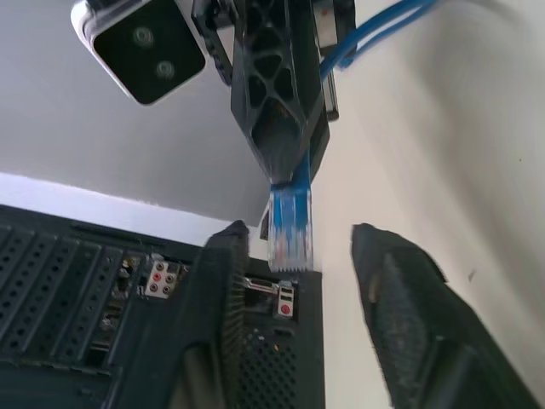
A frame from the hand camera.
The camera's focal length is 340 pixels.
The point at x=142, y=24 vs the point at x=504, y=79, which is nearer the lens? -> the point at x=142, y=24
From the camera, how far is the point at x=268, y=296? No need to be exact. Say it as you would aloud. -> thirty-three centimetres
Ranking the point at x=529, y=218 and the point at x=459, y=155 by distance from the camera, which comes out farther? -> the point at x=459, y=155
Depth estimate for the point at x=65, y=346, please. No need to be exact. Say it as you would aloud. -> twenty-six centimetres
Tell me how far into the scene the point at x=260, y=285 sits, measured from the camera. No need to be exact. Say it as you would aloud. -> thirty-three centimetres
